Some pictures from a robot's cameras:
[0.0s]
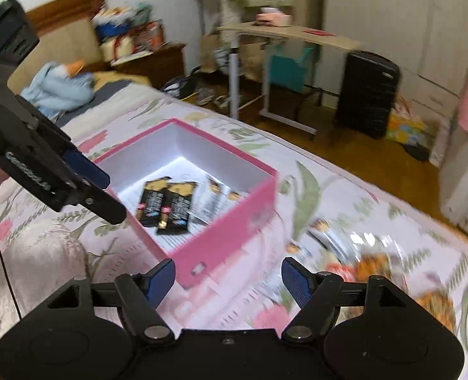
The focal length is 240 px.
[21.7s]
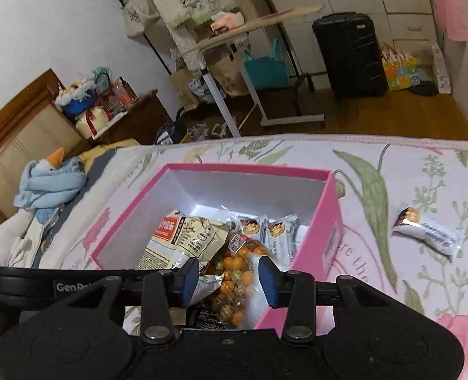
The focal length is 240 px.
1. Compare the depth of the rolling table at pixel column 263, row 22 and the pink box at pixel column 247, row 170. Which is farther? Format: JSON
{"answer": "rolling table"}
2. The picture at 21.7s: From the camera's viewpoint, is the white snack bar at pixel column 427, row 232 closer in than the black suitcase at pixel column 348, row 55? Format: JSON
{"answer": true}
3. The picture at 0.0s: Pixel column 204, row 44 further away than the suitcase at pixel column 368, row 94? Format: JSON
{"answer": true}
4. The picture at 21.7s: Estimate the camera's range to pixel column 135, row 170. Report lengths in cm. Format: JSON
{"answer_cm": 73.8}
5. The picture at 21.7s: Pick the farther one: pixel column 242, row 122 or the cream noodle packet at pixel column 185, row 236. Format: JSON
{"answer": "pixel column 242, row 122"}
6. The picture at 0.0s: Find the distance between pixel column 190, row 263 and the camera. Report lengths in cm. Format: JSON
{"answer_cm": 30.6}
